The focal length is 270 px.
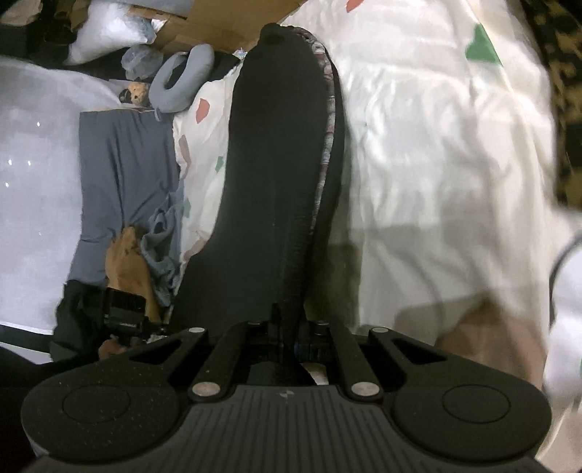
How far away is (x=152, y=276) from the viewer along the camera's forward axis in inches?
27.70

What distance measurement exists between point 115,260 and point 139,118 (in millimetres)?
510

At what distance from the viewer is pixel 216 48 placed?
2.322 ft

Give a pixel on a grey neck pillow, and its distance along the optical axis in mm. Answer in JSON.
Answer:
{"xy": [182, 79], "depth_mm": 671}

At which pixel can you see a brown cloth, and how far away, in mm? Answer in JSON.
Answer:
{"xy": [124, 262], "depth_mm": 684}

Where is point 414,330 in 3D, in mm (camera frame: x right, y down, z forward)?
(76, 52, 146)

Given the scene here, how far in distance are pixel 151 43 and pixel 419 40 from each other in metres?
0.842

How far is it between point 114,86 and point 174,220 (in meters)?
0.658

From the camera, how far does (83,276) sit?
838 millimetres

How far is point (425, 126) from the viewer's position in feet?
0.507

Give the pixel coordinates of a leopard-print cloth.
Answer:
(560, 94)

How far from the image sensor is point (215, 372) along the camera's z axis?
0.203ft

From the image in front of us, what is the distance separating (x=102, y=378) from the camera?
0.050 metres

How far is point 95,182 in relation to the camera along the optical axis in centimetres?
80.3

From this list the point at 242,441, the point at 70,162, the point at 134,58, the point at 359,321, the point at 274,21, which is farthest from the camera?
the point at 70,162

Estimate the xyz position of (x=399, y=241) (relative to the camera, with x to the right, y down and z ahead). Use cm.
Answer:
(7.2, -0.3, 16.7)

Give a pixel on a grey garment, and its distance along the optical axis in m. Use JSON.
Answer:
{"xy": [120, 174], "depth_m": 0.812}

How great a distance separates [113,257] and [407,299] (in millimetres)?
880

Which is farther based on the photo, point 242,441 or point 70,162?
point 70,162

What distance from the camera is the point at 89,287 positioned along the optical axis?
2.750 ft

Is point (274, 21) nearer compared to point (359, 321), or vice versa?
point (359, 321)
